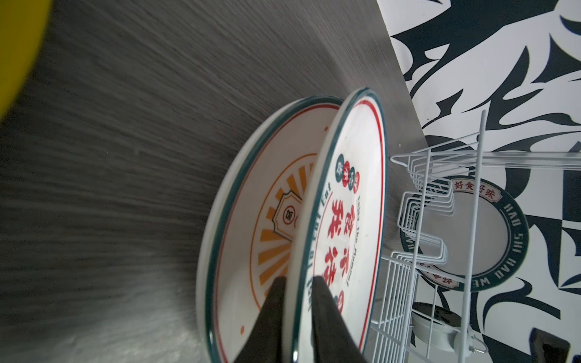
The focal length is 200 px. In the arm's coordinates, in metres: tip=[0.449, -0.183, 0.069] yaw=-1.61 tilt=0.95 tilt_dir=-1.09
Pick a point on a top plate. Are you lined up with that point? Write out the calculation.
Top plate: pixel (355, 204)
Going straight down, the gripper lands at: (249, 265)
Gap right in the image ≈ 0.096 m
Gap up in the image ≈ 0.022 m
Image right, in the arm's axes = (cos(yaw), sin(yaw)) = (cos(-1.61), sin(-1.61)) = (-0.039, -0.999)
Image up, in the arm's axes = (-sin(yaw), cos(yaw)) = (0.999, -0.039)
Move = gap right × image right + gap up × image up = 0.096 × (-0.039, -0.999) + 0.022 × (0.999, -0.039) = (0.018, -0.097) m
Goal = tip + move = (0.449, -0.183) + (0.018, -0.097) = (0.467, -0.280) m
Distance to move = √(0.018² + (-0.097)²) = 0.099 m
Lined up (within 0.02 m)? 0.099 ≥ 0.02, so no
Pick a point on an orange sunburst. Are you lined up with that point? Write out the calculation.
Orange sunburst: pixel (270, 226)
Going straight down, the gripper lands at: (249, 265)
Gap right in the image ≈ 0.017 m
Gap up in the image ≈ 0.019 m
Image right, in the arm's axes = (cos(yaw), sin(yaw)) = (cos(-1.61), sin(-1.61)) = (-0.039, -0.999)
Image up, in the arm's axes = (-sin(yaw), cos(yaw)) = (0.999, -0.039)
Move = gap right × image right + gap up × image up = 0.017 × (-0.039, -0.999) + 0.019 × (0.999, -0.039) = (0.018, -0.018) m
Goal = tip + move = (0.449, -0.183) + (0.018, -0.018) = (0.467, -0.201) m
Distance to move = √(0.018² + (-0.018)²) = 0.025 m
Lined up (within 0.02 m)? 0.025 ≥ 0.02, so no
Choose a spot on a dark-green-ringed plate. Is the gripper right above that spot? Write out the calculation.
Dark-green-ringed plate: pixel (503, 235)
Going straight down, the gripper lands at: (249, 265)
Gap right in the image ≈ 0.349 m
Gap up in the image ≈ -0.045 m, after correcting for the viewing angle (in raw pixels, the point is above the landing spot)
Image right, in the arm's axes = (cos(yaw), sin(yaw)) = (cos(-1.61), sin(-1.61)) = (-0.039, -0.999)
Image up, in the arm's axes = (-sin(yaw), cos(yaw)) = (0.999, -0.039)
Move = gap right × image right + gap up × image up = 0.349 × (-0.039, -0.999) + (-0.045) × (0.999, -0.039) = (-0.059, -0.347) m
Goal = tip + move = (0.449, -0.183) + (-0.059, -0.347) = (0.390, -0.530) m
Distance to move = √((-0.059)² + (-0.347)²) = 0.352 m
Lined up (within 0.02 m)? 0.352 ≥ 0.02, so no
